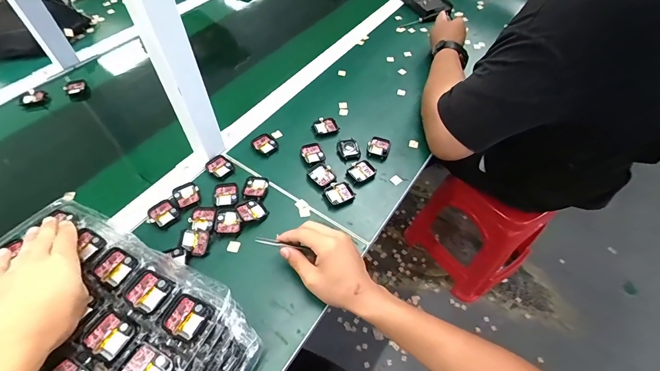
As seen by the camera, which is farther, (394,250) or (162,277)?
(394,250)

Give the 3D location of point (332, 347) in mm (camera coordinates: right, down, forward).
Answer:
(6, 517, 1056)

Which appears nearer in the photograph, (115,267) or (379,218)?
(115,267)

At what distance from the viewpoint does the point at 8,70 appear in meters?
0.775

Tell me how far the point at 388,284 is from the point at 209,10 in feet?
3.962

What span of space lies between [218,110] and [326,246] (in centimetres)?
77.8

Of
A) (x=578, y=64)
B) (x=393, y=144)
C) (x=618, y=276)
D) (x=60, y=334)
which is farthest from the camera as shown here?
(x=618, y=276)

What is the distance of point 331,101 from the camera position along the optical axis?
0.678 meters

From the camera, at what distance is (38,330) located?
277 mm

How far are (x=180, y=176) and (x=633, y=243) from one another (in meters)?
1.338

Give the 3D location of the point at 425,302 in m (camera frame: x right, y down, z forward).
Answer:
(0.342, 0.418, 1.187)

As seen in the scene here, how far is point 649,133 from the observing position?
1.947 ft

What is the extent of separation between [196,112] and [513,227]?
85.7cm

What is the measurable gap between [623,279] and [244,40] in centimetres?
167.7

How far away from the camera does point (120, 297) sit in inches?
13.47

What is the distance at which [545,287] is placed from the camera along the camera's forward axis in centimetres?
124.1

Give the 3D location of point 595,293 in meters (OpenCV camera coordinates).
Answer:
(1.029, 0.418, 1.288)

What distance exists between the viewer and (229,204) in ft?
1.681

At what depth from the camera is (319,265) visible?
0.414 metres

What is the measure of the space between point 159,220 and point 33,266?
0.622 feet

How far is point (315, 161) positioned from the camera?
57.0 centimetres

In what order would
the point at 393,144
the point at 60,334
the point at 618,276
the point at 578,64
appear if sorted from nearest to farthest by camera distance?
the point at 60,334
the point at 578,64
the point at 393,144
the point at 618,276
